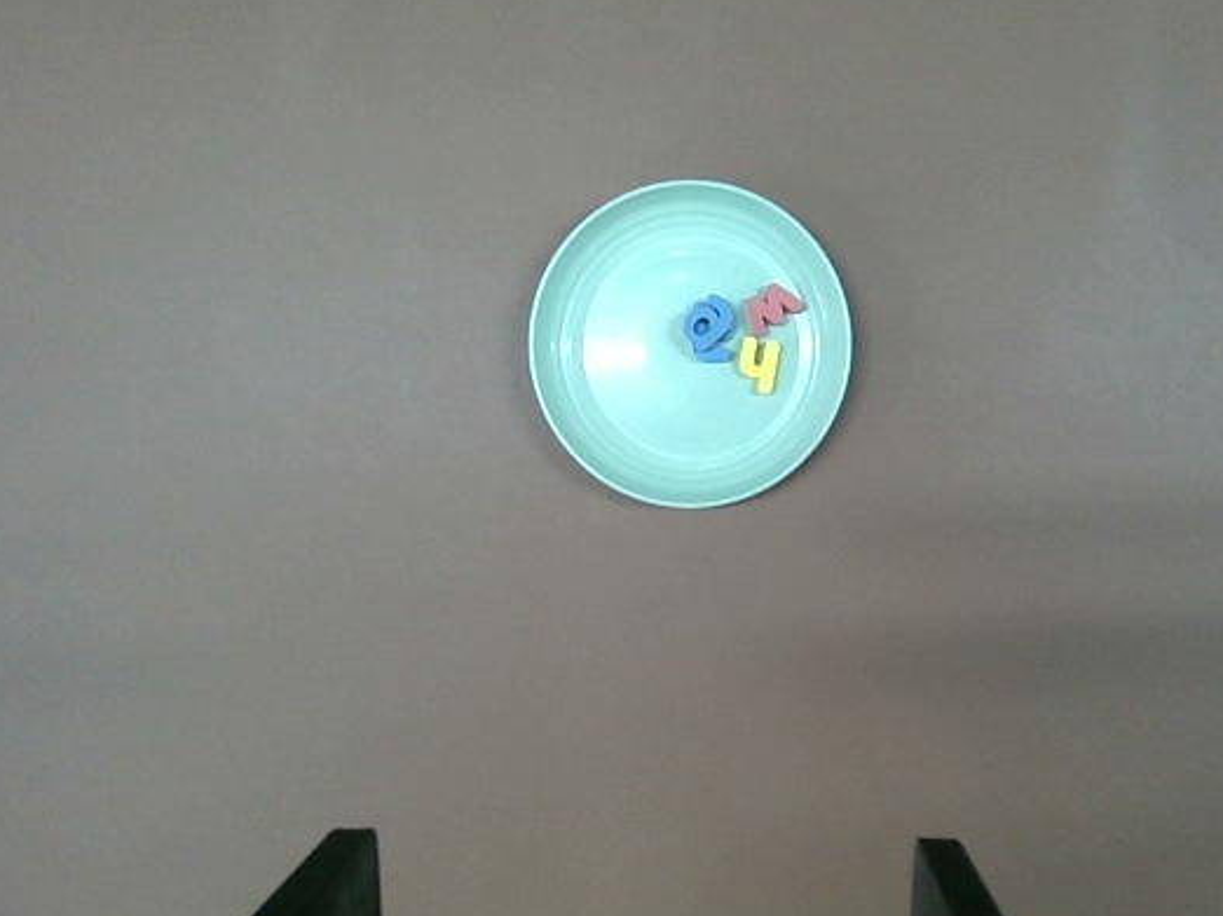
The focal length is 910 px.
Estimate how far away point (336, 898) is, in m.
0.134
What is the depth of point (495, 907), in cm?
63.5
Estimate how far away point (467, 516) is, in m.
0.600
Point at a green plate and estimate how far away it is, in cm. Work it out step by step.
Position in the image: (675, 429)
Edge pixels: (691, 181), (691, 507)
Size in the image = 507 - 181 = 326 px
Actual size: about 19.9 cm
Depth = focal length * actual size / size in the image = 910 * 19.9 / 326 = 55.5 cm
